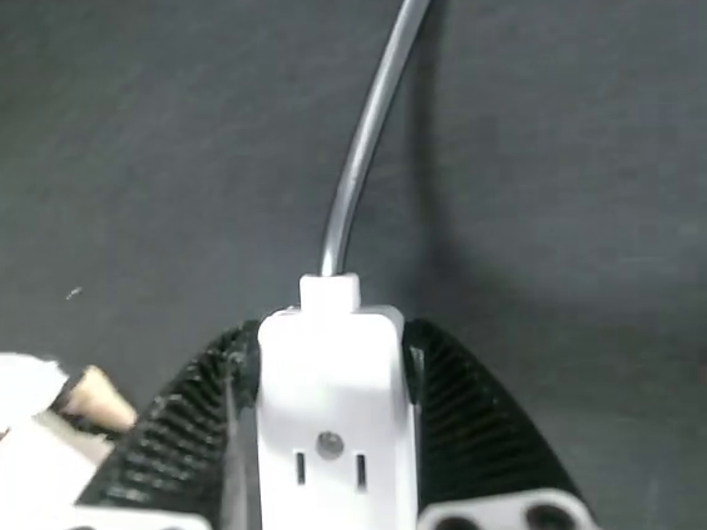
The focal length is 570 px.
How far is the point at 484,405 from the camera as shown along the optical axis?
0.101 m

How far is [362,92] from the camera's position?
123 mm

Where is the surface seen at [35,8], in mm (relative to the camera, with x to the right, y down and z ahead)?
(-73, -59, 130)

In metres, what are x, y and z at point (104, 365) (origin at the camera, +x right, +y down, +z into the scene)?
(-0.093, 0.037, 0.214)

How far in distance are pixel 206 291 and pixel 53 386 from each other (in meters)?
0.100

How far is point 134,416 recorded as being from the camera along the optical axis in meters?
0.231

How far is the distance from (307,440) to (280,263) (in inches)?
2.14

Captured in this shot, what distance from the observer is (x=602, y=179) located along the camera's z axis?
4.79 inches

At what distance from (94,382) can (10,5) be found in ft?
0.465

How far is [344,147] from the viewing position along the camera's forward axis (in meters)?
0.132

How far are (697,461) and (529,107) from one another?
119 millimetres

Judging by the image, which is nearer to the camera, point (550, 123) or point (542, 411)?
point (550, 123)

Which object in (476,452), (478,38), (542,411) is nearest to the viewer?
(476,452)

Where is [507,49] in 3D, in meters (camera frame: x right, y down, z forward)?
(0.030, -0.042, 0.111)

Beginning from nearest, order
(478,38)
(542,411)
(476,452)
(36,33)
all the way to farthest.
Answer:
(476,452), (478,38), (36,33), (542,411)

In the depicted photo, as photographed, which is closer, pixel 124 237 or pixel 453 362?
pixel 453 362

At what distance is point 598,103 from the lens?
0.113 m

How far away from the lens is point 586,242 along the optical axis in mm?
132

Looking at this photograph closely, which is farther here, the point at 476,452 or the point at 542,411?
the point at 542,411

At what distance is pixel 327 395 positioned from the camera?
121 millimetres

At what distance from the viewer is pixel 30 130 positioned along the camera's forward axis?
0.153 m

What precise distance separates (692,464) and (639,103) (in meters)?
0.113

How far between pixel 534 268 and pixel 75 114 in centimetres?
12.2
